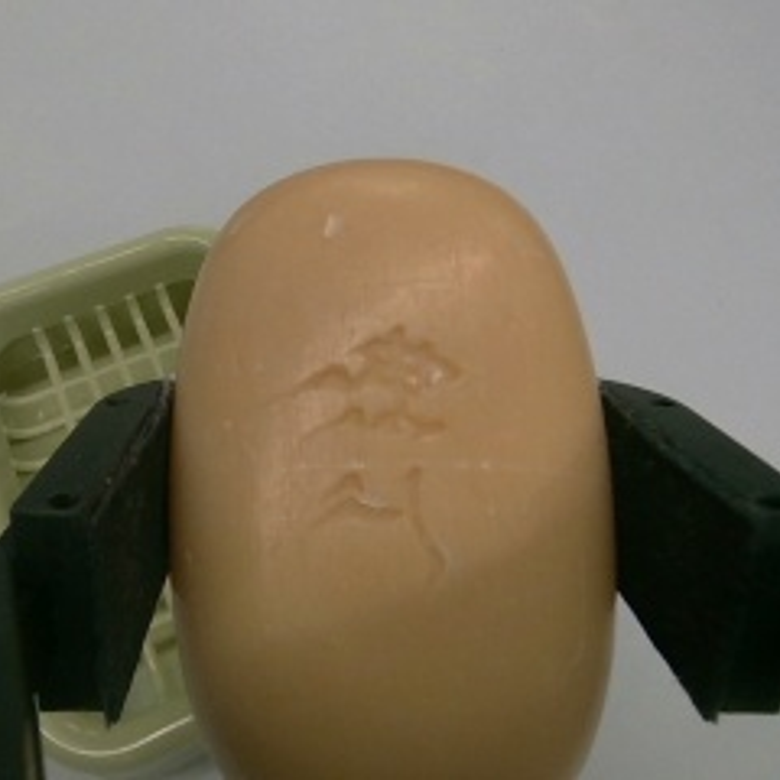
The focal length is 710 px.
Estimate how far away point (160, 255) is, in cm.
19.3
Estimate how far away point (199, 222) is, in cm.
23.6
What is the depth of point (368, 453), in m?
0.077
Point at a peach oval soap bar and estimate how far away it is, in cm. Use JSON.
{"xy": [394, 586], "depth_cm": 7.4}
